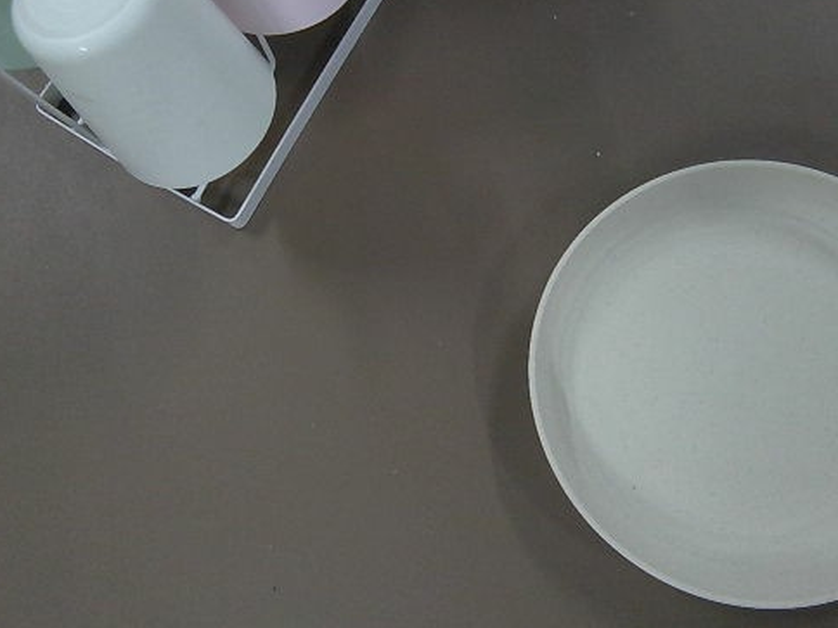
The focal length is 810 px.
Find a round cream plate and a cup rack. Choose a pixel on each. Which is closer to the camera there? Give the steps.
Round cream plate: at (755, 338), depth ≈ 38.3 cm
Cup rack: at (227, 199), depth ≈ 42.1 cm
Comparison: 38.3 < 42.1
Closer: round cream plate
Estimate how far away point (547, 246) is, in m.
0.403
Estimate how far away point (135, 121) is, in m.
0.295
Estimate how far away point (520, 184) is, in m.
0.409
